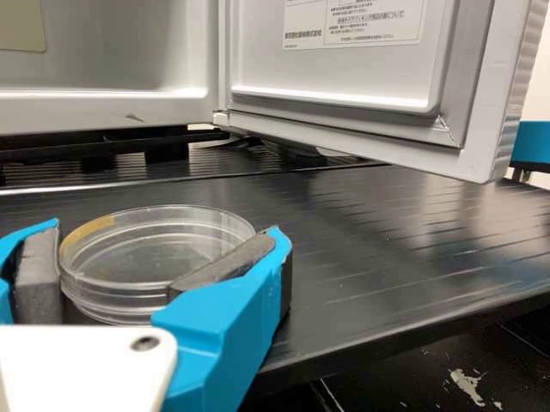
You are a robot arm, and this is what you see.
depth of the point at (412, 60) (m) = 0.267
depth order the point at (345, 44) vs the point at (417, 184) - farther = point at (417, 184)
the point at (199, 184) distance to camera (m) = 0.371
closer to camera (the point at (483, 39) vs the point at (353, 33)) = point at (483, 39)
